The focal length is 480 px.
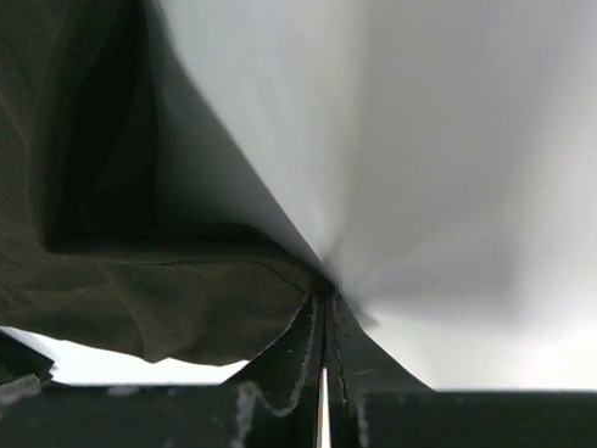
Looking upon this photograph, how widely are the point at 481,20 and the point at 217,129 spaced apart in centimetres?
6.5

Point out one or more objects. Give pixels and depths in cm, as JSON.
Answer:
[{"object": "black cloth", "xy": [118, 256], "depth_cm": 14.9}]

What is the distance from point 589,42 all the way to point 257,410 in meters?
0.070

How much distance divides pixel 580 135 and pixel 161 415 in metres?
0.080

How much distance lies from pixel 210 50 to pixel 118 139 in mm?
39

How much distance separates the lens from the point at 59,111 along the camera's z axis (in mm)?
113

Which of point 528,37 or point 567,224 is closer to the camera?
point 528,37

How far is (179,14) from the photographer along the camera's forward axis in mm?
97

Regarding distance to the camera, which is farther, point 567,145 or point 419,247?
point 419,247

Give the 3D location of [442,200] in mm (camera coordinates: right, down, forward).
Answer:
(32, -5, 104)

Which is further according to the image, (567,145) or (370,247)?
(370,247)

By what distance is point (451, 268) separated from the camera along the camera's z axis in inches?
4.67

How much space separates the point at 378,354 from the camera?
0.298ft

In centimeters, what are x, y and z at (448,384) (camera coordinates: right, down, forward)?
(5.3, 5.7, 16.3)

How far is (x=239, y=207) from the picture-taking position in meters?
0.136

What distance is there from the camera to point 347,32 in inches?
3.32

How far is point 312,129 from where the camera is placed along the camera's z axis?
0.105 meters

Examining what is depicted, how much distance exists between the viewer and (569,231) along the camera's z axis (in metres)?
0.095
